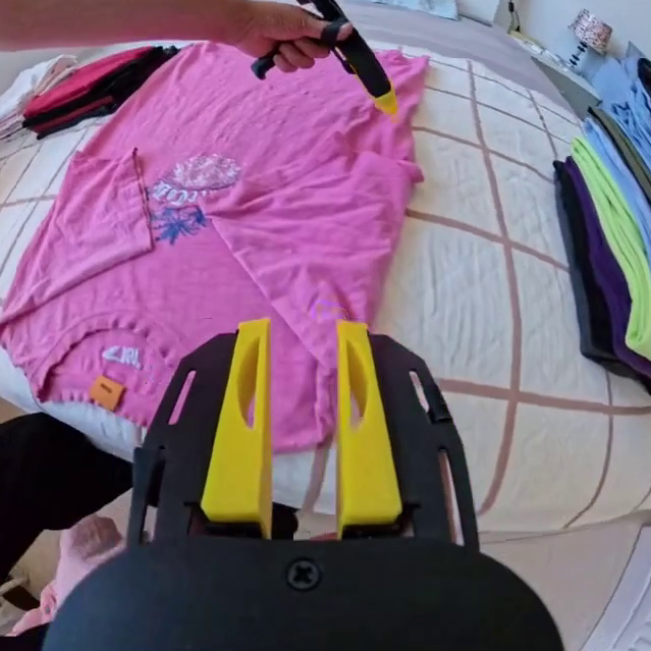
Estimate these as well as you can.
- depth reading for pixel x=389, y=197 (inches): 12.2
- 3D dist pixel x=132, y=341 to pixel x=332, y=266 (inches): 8.5
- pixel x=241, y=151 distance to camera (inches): 13.4
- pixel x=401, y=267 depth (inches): 11.4
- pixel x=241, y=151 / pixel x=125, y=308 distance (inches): 9.9
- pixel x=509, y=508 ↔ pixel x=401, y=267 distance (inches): 11.1
